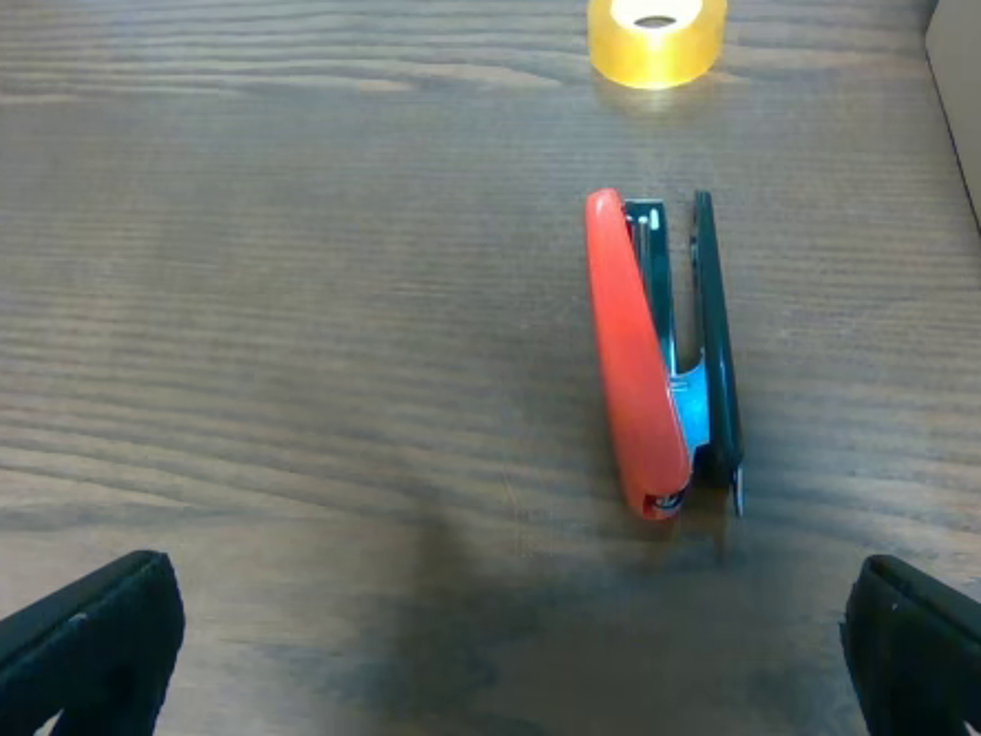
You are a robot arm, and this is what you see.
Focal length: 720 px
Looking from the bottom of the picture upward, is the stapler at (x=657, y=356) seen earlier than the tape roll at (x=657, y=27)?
yes
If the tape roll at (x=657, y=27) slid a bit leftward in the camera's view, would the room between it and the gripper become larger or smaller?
smaller
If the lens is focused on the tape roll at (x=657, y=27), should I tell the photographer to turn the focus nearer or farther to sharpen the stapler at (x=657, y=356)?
nearer
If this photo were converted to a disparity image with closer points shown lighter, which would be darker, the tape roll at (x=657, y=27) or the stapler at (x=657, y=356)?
the tape roll
